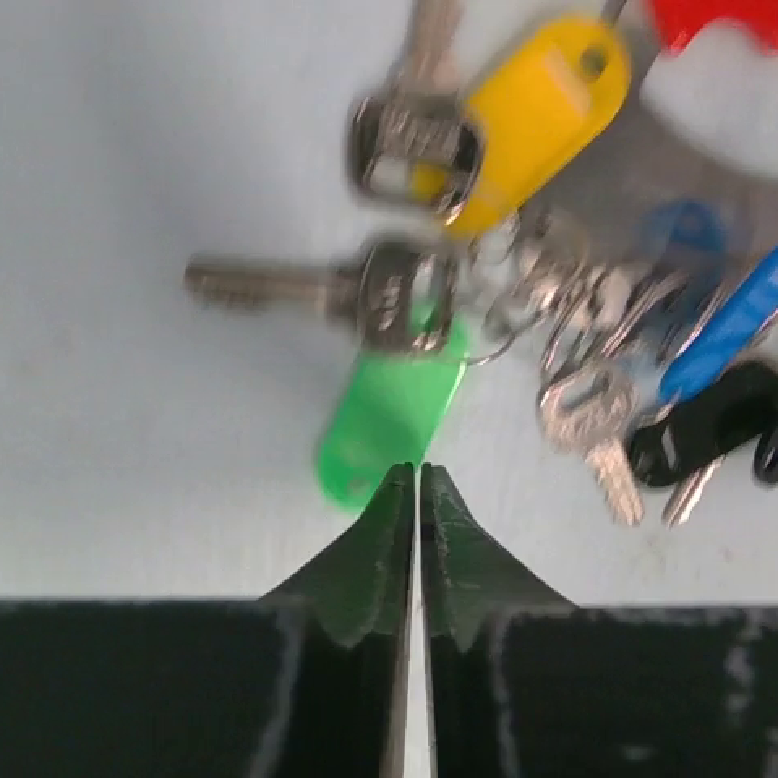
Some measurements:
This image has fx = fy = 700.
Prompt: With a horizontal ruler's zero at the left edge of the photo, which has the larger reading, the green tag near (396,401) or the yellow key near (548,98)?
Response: the yellow key

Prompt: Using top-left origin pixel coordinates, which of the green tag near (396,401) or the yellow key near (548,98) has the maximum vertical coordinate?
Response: the green tag

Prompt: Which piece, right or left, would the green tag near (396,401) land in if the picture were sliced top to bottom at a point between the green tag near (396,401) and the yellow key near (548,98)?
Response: left

